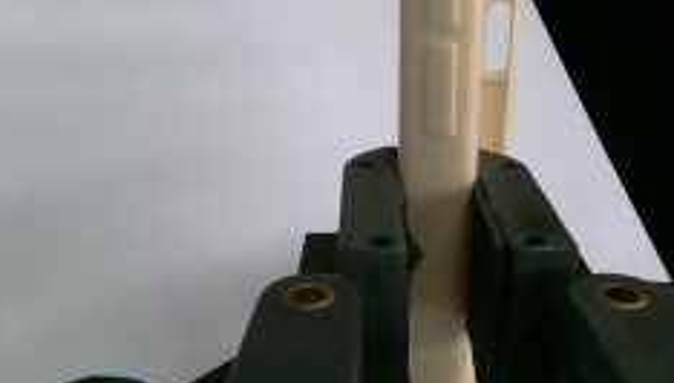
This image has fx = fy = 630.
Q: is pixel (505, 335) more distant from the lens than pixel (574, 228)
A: No
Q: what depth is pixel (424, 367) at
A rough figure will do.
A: Approximately 11cm
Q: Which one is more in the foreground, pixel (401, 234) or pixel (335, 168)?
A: Pixel (401, 234)
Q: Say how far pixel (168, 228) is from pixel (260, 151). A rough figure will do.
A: Approximately 6cm
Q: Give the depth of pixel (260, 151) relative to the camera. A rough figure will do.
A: Approximately 27cm
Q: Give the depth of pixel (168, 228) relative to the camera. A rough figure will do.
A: Approximately 23cm
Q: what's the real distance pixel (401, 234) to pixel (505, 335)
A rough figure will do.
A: Approximately 2cm
